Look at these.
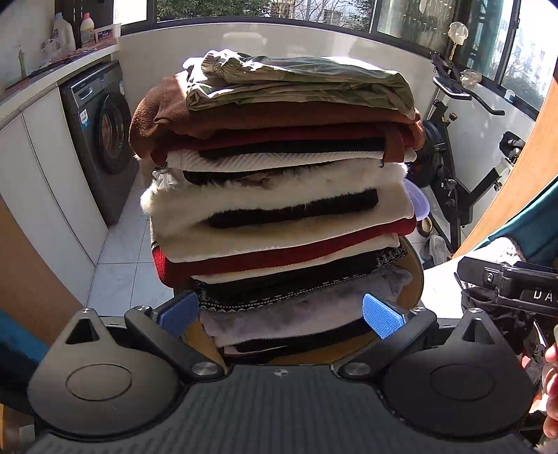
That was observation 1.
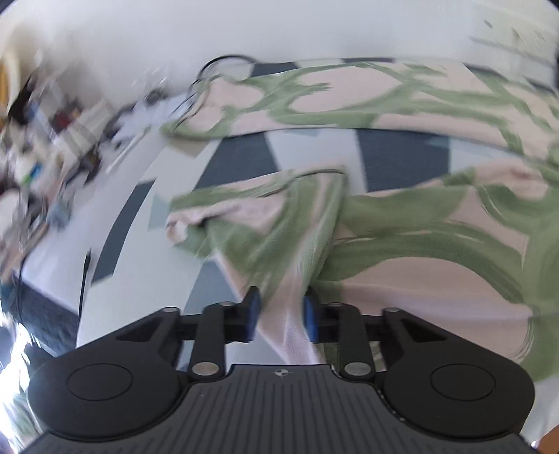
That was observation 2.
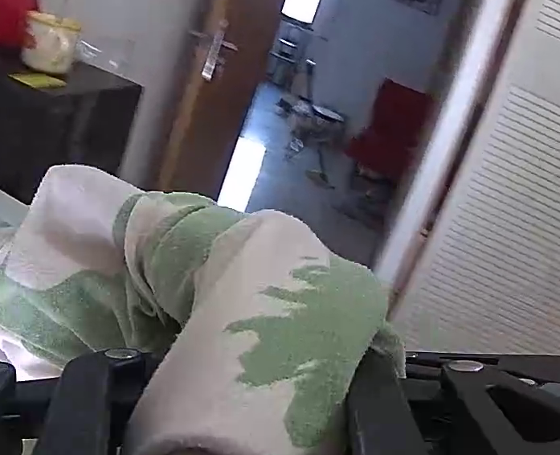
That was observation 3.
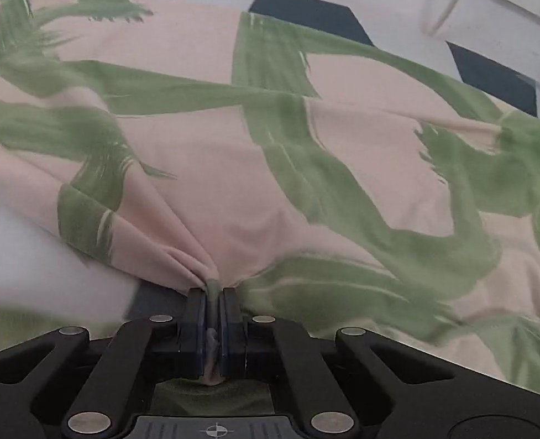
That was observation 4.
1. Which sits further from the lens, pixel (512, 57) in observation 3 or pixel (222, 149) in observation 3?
Pixel (222, 149) in observation 3.
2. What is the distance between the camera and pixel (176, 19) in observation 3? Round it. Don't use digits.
One hundred sixty-six centimetres.
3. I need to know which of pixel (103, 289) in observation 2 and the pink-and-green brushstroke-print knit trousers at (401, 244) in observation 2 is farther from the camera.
Pixel (103, 289) in observation 2.
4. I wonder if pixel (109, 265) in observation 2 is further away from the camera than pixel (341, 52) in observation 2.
No.
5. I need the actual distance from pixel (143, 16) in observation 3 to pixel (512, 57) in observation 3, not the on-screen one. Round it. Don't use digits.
One hundred twelve centimetres.
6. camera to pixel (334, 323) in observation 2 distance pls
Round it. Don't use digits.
Ten centimetres.
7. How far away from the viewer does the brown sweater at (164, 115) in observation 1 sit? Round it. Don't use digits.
Twenty-seven centimetres.
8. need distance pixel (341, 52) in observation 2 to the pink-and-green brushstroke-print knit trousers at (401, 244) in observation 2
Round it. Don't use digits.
Forty-four centimetres.
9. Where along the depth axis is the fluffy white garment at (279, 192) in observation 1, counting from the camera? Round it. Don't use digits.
Thirty-six centimetres.
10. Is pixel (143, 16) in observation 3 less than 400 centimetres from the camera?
Yes.
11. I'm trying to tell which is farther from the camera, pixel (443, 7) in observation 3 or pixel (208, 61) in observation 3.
Pixel (443, 7) in observation 3.
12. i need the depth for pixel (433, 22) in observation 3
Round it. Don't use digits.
Two hundred eighty-eight centimetres.
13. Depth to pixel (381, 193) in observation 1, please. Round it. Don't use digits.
Forty-four centimetres.
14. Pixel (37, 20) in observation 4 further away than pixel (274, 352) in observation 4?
Yes.
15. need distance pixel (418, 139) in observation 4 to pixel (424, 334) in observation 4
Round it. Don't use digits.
Ten centimetres.
